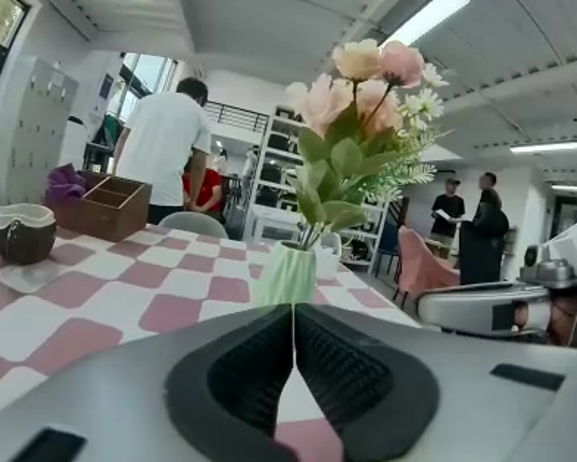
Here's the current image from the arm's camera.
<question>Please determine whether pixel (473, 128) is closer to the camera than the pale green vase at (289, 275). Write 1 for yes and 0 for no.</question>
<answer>0</answer>
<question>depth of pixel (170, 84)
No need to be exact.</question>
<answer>5.4 meters.</answer>
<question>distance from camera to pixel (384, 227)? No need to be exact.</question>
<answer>3.4 meters.</answer>
